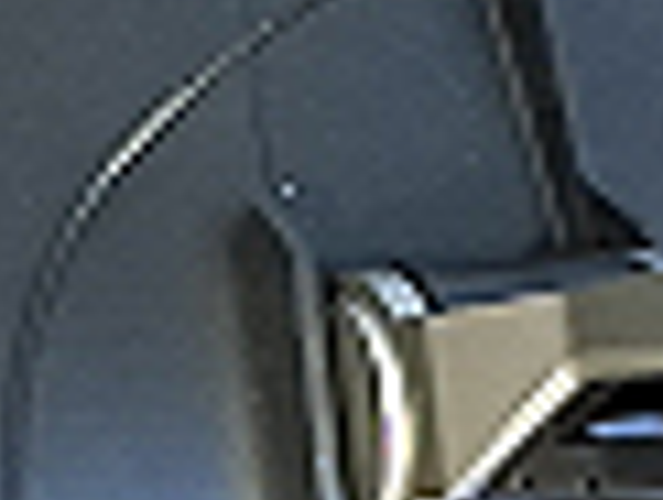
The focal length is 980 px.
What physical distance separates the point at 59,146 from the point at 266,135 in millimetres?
127

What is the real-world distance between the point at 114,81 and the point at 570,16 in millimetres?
296

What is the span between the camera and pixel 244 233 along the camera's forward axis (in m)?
0.51

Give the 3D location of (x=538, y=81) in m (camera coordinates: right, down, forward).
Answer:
(0.134, -0.109, 0.627)

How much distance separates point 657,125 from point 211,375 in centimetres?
34.9

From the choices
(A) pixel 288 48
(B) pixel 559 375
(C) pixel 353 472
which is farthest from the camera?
(A) pixel 288 48

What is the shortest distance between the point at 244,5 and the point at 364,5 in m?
0.08

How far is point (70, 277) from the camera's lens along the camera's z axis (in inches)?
18.77

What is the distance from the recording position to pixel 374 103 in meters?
0.62

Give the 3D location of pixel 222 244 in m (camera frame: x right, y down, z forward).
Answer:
(-0.053, -0.002, 0.507)

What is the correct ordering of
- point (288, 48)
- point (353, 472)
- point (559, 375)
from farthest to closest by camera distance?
point (288, 48) → point (353, 472) → point (559, 375)

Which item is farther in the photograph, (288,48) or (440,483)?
(288,48)

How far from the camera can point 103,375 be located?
46.9 cm

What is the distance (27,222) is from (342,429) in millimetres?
172

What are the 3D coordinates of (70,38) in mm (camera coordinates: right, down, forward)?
(-122, -100, 503)

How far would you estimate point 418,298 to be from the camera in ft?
1.39

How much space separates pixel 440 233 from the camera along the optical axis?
0.60 metres

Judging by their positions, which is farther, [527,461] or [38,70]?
[38,70]

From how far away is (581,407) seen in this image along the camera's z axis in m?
0.33

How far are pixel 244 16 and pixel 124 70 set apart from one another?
103mm

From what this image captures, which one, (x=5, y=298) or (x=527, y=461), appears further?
(x=5, y=298)

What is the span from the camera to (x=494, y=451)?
36.2 cm

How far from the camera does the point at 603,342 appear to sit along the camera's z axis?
0.31 metres
